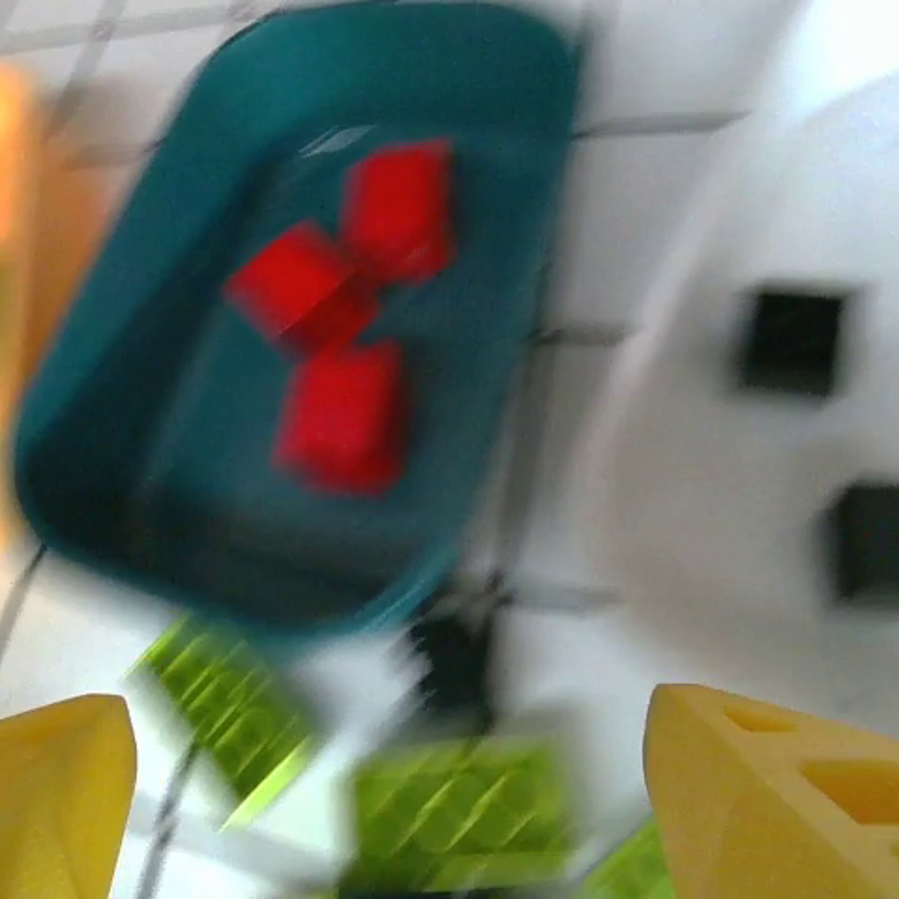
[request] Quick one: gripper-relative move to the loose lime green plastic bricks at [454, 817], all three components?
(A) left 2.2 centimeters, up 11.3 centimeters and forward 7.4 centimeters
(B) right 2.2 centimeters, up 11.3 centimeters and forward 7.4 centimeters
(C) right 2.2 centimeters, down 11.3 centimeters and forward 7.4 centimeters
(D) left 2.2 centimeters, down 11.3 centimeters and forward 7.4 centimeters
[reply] (C) right 2.2 centimeters, down 11.3 centimeters and forward 7.4 centimeters
